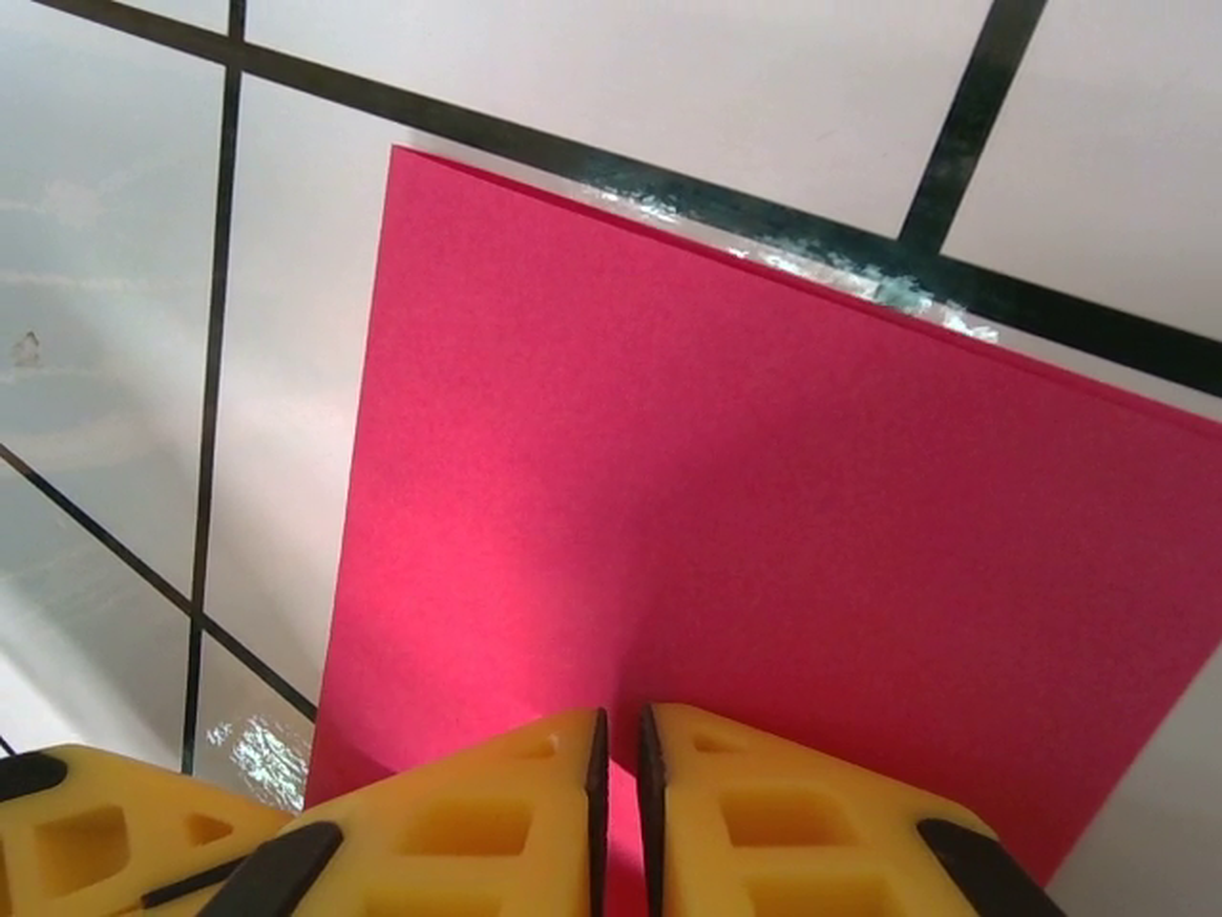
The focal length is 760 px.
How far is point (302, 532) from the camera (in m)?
0.123
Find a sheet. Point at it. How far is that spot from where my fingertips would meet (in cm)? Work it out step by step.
Where the fingertips would meet: at (627, 745), depth ≈ 9.3 cm
Sheet: at (764, 497), depth ≈ 7.8 cm
Forward = object depth − fingertip depth = 7.8 − 9.3 = -1.5 cm
Right of the fingertips ≈ 1.4 cm
Down from the fingertips ≈ -3.1 cm
Total distance = √(forward² + right² + down²) = √((-1.5)² + 1.4² + (-3.1)²) = 3.7 cm
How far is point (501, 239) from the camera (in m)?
0.088
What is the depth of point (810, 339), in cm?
7.3
